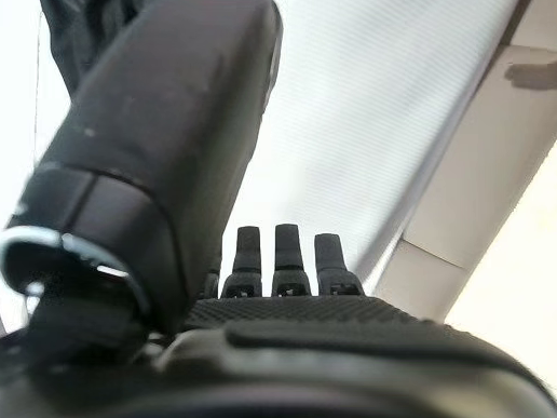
[request] Please tell me the depth of the bed sheet seen at <390, 99> as seen from the camera. Measure in cm.
[reply] Maybe 30.6 centimetres.
[request] distance from camera to the point at <301, 49>? Measure in cm.
[reply] It's about 27.7 centimetres away.
[request] whats closer to the camera the point at <430, 149> or the point at <391, 79>
[reply] The point at <391, 79>, I think.
[request] delta depth the point at <502, 286> vs the point at <452, 61>? Measure in cm.
[reply] 27.2 centimetres.
[request] I want to know how far the point at <438, 193> is from the camera. Measure in cm.
[reply] It's 38.3 centimetres away.
[request] What is the depth value of the point at <375, 34>? Measure in cm.
[reply] Somewhere near 28.0 centimetres.
